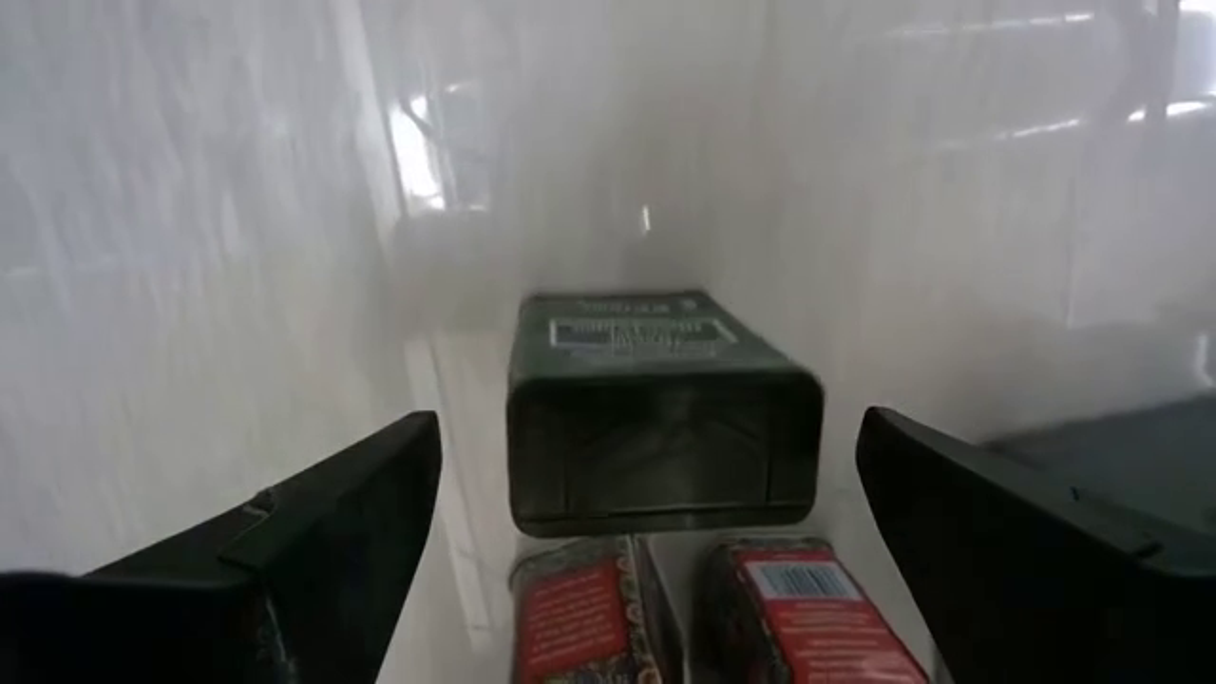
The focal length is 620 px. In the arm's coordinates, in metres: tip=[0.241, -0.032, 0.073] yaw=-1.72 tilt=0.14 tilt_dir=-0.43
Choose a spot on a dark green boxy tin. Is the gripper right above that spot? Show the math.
Dark green boxy tin: at (665, 411)
Going straight down, the gripper lands at: (660, 438)
Error right in the image ≈ 0.000 m
Error up in the image ≈ 0.005 m
Image right, in the arm's axes = (cos(yaw), sin(yaw)) = (cos(-1.72), sin(-1.72)) = (-0.149, -0.989)
Image up, in the arm's axes = (-sin(yaw), cos(yaw)) = (0.989, -0.149)
Move = error right · image right + error up · image up = 0.000 · (-0.149, -0.989) + 0.005 · (0.989, -0.149) = (0.005, -0.001) m
Goal = tip + move = (0.241, -0.032) + (0.005, -0.001) = (0.246, -0.033) m
Distance to move = √(0.005² + (-0.001)²) = 0.005 m
Lined up (within 0.02 m)? 0.005 < 0.02, so yes
